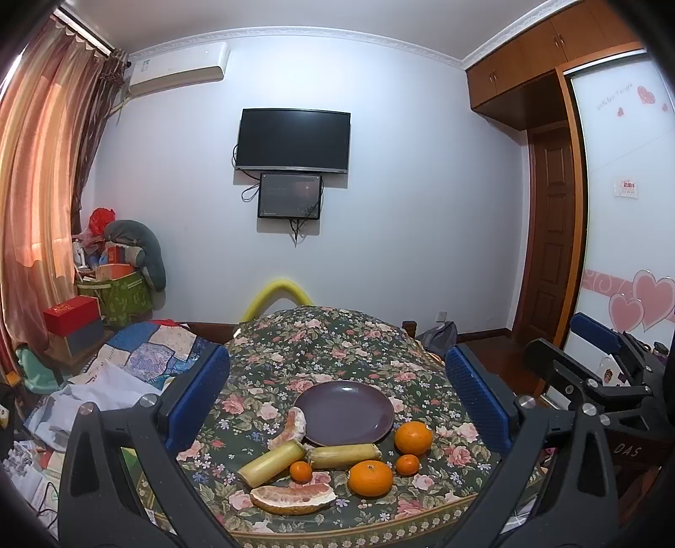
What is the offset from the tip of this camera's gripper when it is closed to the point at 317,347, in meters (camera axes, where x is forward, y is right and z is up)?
(0.638, -0.064, -0.196)

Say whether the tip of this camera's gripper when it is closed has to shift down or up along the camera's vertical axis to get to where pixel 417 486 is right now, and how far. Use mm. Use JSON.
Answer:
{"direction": "down", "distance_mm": 281}

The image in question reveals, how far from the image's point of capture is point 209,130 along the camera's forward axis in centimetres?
144.1

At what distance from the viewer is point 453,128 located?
170.5 centimetres

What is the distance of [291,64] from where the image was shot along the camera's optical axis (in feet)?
4.686

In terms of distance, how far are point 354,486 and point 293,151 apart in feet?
5.431

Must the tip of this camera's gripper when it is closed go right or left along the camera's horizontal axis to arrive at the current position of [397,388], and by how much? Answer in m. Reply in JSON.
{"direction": "right", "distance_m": 0.136}

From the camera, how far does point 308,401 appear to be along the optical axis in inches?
18.89

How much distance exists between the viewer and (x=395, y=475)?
0.303 meters

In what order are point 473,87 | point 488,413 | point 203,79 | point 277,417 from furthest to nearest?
point 473,87 > point 203,79 > point 277,417 > point 488,413

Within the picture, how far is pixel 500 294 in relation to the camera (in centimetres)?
208.1

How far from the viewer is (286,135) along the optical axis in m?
1.474

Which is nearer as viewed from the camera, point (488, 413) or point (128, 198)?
point (488, 413)

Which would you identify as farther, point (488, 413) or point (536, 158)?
point (536, 158)

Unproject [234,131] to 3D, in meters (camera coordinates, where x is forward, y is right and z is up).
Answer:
(1.476, -0.702, 0.950)

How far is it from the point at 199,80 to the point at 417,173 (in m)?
1.796

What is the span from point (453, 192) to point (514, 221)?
75.4 cm

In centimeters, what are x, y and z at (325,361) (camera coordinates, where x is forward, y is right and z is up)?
(70.6, -3.5, -25.4)

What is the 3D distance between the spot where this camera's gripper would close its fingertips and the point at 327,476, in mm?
321

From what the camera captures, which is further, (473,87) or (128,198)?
(473,87)

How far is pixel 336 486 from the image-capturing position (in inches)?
11.00

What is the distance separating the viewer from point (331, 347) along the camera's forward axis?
0.784m

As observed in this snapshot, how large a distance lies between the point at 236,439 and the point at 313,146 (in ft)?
5.228

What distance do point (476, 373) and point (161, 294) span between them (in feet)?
6.629

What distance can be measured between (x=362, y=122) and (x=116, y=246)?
188.2 centimetres

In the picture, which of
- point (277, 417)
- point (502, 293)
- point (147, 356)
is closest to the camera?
point (277, 417)

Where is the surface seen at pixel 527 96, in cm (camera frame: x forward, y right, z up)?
(115.2, 134.9, 125.6)
